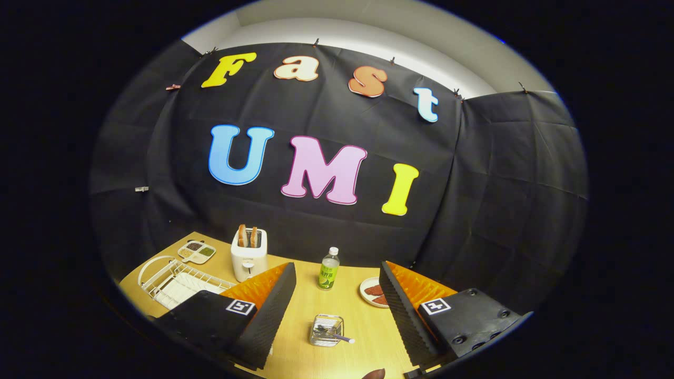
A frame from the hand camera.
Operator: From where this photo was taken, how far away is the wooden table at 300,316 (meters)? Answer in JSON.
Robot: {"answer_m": 0.384}
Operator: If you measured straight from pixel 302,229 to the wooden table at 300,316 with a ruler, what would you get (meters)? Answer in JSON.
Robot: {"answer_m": 0.467}
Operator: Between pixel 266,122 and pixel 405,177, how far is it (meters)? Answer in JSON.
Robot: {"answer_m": 0.753}
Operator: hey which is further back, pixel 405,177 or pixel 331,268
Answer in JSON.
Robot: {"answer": "pixel 405,177"}
